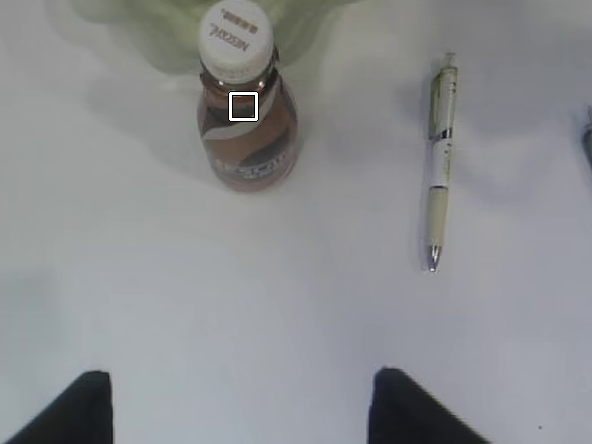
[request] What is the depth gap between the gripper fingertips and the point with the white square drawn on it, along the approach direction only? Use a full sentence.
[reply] Looking down the gripper's axis, the fingertips are behind the point with the white square drawn on it by 18.9 cm.
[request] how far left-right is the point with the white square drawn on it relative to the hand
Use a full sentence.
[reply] Seen from the wrist camera, the point with the white square drawn on it is offset from the fingertips by 0.3 cm to the right.
